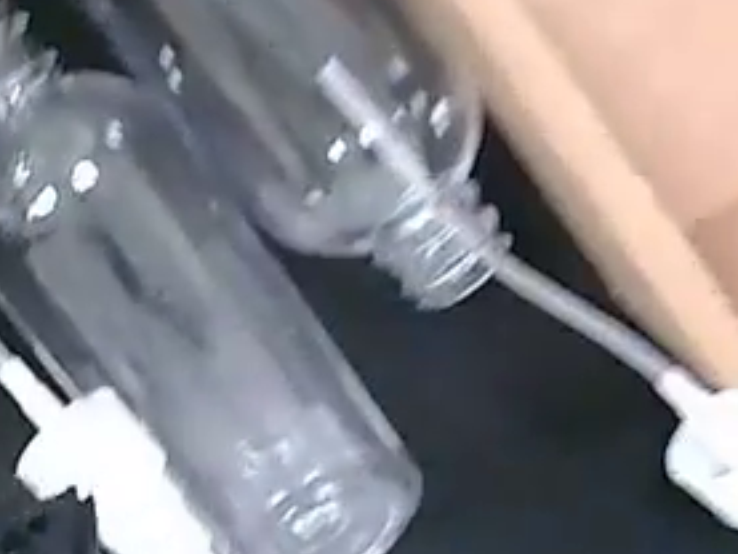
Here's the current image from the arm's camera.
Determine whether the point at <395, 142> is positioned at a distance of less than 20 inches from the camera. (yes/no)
yes
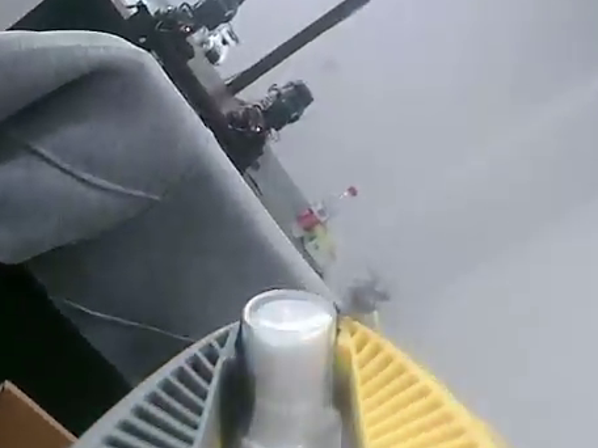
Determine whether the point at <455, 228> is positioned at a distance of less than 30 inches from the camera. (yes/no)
no
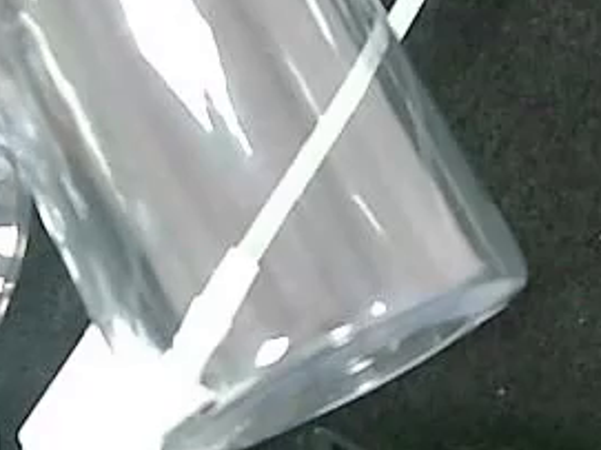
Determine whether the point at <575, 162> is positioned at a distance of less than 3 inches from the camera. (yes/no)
no
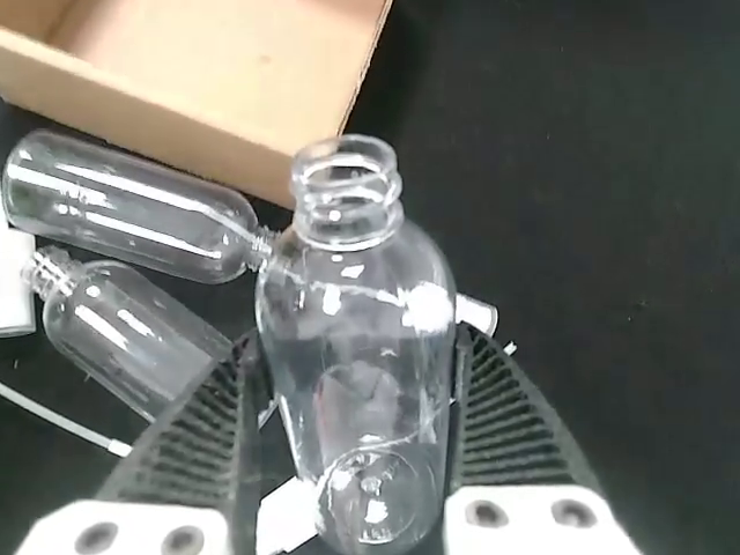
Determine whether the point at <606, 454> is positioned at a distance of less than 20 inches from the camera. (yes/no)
yes
